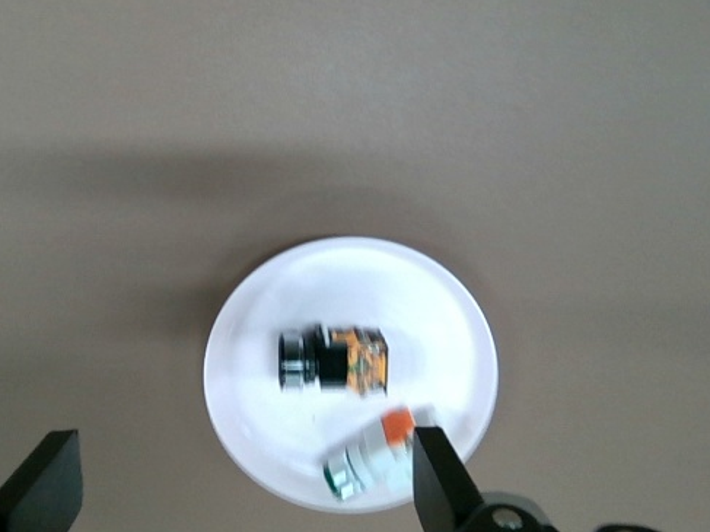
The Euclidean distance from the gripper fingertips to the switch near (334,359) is 0.182 m.
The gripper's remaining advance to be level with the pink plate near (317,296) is 0.196 m.
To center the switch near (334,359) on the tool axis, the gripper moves 0.043 m right and 0.037 m down.
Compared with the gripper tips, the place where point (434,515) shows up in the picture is lower.
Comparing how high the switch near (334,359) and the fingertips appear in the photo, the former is higher.
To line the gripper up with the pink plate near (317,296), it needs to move 0.034 m right.
